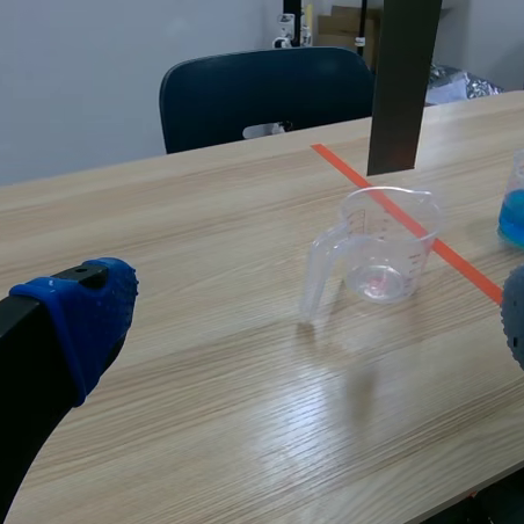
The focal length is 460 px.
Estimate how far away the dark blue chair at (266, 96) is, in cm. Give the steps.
Actual size: about 12.1 cm
Edge pixels: (257, 51), (271, 121)
Apparent size = sqrt((271 - 257)^2 + (121 - 51)^2) = 71 px
Distance from the camera = focal length * actual size / apparent size = 460 * 12.1 / 71 = 78.4 cm
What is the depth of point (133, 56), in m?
1.087
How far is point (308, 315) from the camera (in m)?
0.420
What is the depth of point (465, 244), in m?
0.518
